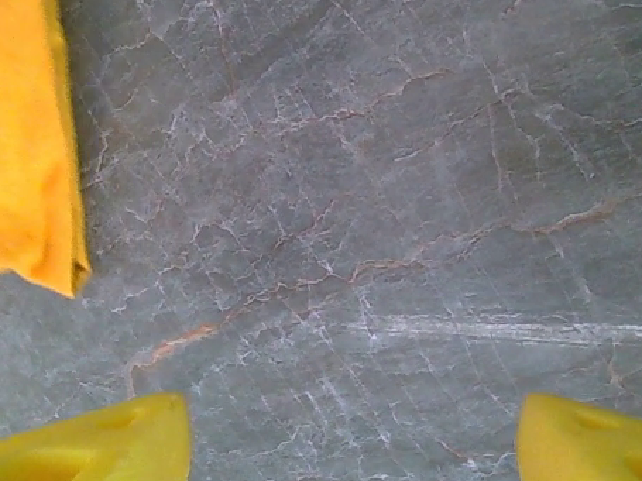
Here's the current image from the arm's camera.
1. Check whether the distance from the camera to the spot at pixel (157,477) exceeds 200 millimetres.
No.
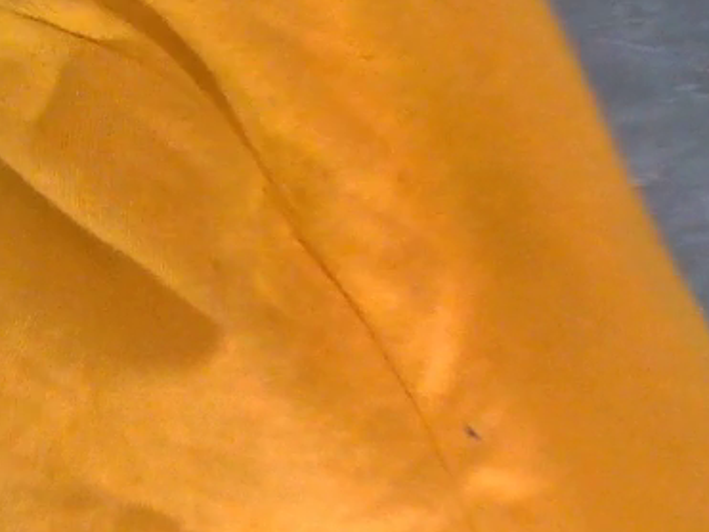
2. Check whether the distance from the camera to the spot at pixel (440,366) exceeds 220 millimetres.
No.
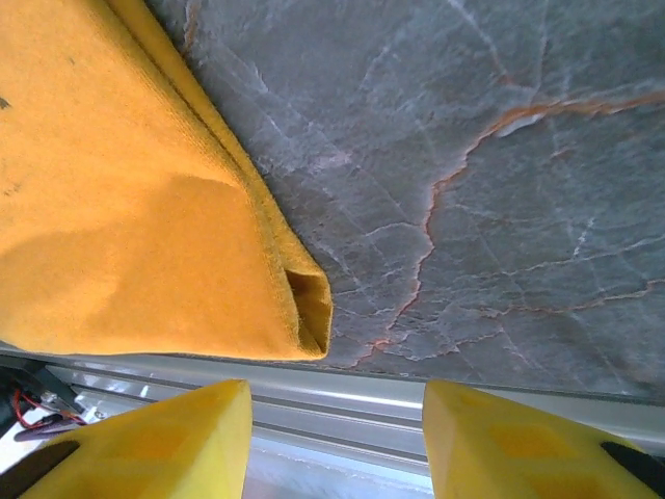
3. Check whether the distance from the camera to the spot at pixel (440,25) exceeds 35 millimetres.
Yes.
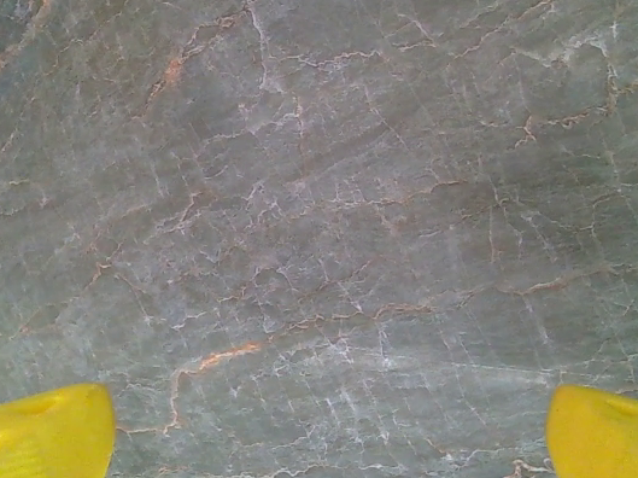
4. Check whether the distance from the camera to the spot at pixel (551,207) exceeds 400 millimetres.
No.
